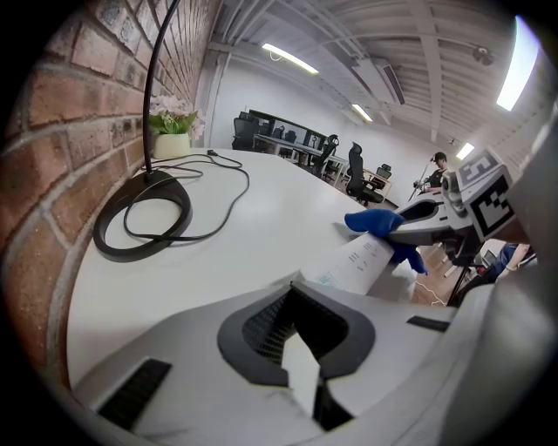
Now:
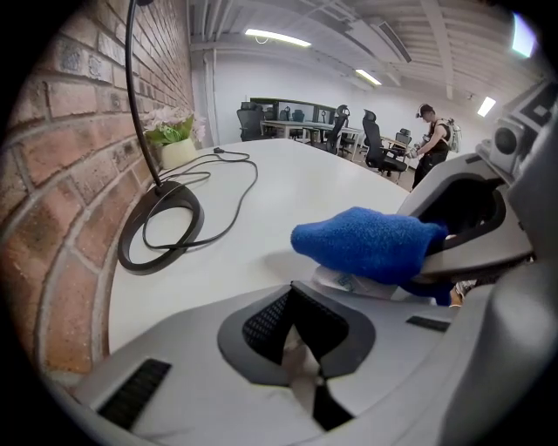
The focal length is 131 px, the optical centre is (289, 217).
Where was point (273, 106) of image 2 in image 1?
[269, 122]
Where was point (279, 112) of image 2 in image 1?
[273, 129]
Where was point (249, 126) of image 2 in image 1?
[242, 136]
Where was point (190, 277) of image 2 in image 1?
[172, 272]
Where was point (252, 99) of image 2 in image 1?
[251, 111]
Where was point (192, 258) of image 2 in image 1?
[176, 253]
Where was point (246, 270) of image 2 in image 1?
[233, 272]
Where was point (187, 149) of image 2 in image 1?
[182, 144]
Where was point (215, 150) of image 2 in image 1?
[209, 151]
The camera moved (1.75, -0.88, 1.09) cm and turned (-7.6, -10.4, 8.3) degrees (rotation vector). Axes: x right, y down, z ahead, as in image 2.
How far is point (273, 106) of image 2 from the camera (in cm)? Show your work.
In image 1: (269, 122)
Lens distortion: too large to triangulate
Depth ≈ 311.8 cm
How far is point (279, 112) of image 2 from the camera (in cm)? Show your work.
In image 1: (273, 129)
Lens distortion: too large to triangulate
Depth ≈ 319.5 cm
